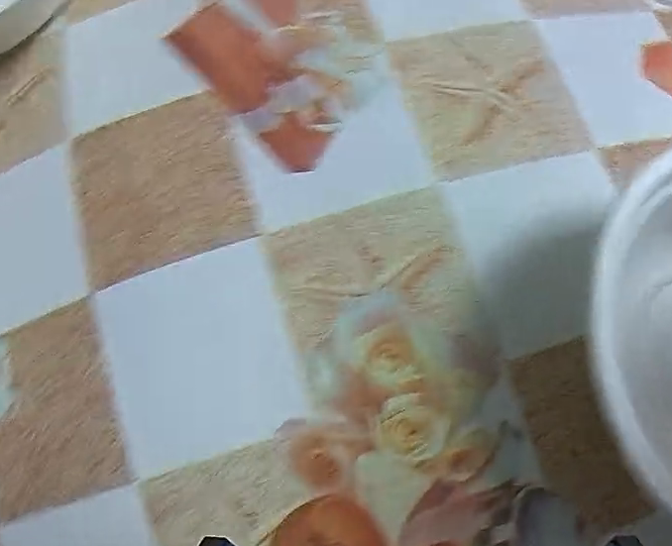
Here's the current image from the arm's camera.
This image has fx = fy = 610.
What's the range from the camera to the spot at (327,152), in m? 0.207 metres from the camera.
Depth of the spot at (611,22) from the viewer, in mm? Roughly 226 millimetres from the viewpoint.
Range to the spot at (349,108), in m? About 0.213 metres from the camera.
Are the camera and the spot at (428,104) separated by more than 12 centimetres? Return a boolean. True
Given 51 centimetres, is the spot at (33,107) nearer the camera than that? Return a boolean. True
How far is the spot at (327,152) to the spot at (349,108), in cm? Roughly 1.9 centimetres.
